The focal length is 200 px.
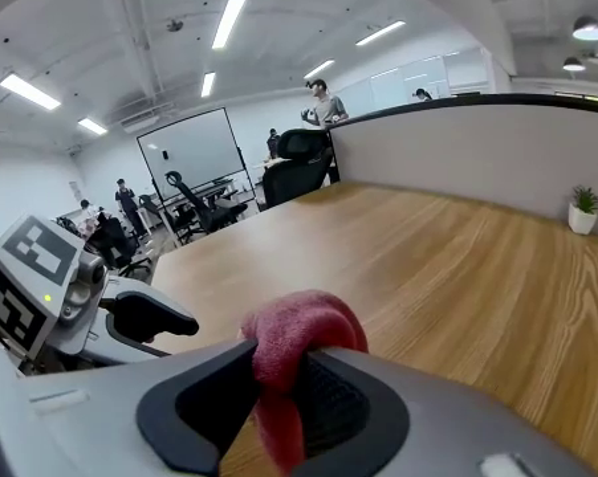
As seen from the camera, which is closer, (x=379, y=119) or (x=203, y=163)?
(x=379, y=119)

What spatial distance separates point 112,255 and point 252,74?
16.649 ft

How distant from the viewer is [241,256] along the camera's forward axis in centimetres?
46.2

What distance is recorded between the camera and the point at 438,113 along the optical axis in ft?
1.41

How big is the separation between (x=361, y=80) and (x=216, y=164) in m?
4.86

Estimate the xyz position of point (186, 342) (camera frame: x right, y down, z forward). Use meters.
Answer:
(-0.167, 0.156, 0.250)

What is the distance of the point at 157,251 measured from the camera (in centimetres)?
311.3

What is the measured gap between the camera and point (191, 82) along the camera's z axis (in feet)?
12.11

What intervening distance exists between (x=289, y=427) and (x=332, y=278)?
0.797ft

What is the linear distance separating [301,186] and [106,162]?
5.68 m

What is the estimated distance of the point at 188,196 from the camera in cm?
195.6

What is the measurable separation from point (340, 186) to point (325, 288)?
607mm

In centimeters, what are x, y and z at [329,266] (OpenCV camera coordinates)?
(5.4, 5.0, 34.9)

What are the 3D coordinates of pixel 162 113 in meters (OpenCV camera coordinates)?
(-3.264, -3.137, 3.814)

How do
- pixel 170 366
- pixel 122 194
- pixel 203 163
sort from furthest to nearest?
pixel 122 194 → pixel 203 163 → pixel 170 366

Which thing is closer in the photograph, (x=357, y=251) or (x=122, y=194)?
(x=357, y=251)

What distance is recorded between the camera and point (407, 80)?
3.77 meters

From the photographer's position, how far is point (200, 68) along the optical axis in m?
3.48

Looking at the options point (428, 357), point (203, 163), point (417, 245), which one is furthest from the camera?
point (203, 163)

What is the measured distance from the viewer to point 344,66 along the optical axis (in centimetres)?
466.0

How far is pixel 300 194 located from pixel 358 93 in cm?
561.4

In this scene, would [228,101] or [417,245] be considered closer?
[417,245]

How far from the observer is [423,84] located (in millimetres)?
3553
